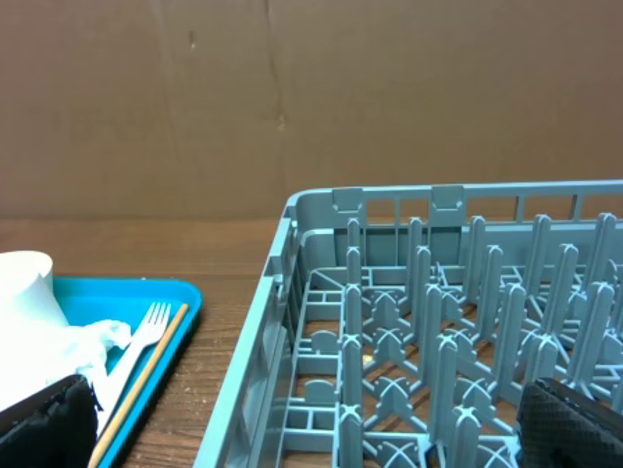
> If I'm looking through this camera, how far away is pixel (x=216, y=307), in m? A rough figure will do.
0.46 m.
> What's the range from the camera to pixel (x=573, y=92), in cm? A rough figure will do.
53 cm.
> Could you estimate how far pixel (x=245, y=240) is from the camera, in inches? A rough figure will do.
23 in.
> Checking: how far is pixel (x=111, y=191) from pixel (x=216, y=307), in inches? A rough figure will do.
13 in.
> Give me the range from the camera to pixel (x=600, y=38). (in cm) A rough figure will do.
50 cm.
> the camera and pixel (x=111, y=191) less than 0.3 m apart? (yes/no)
No.
